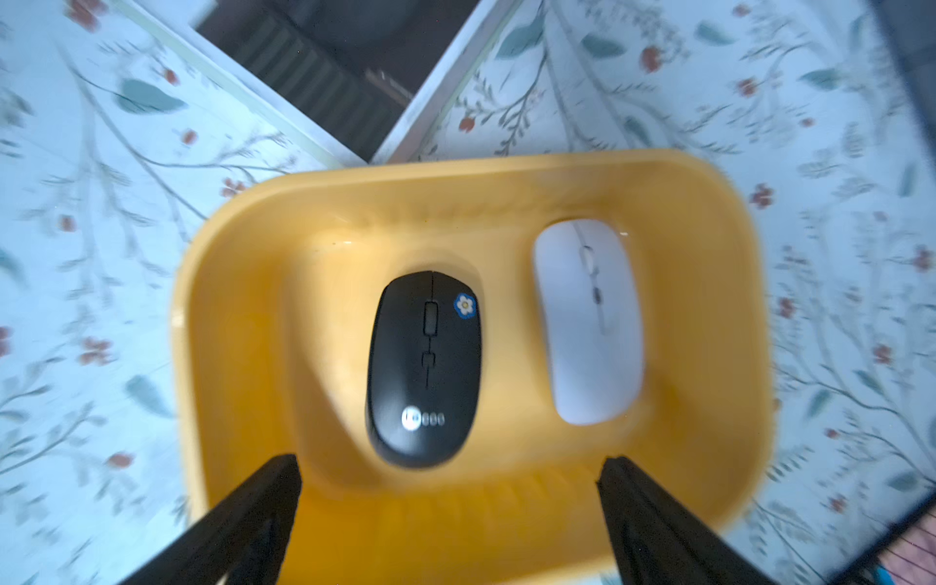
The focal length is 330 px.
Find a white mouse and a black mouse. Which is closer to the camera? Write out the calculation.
White mouse: at (590, 324), depth ~ 18.0 cm
Black mouse: at (425, 370), depth ~ 15.8 cm
Depths: 15.8 < 18.0
Closer to the camera: black mouse
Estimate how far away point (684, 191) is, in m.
0.15
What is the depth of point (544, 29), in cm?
20.1
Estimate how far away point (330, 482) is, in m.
0.18
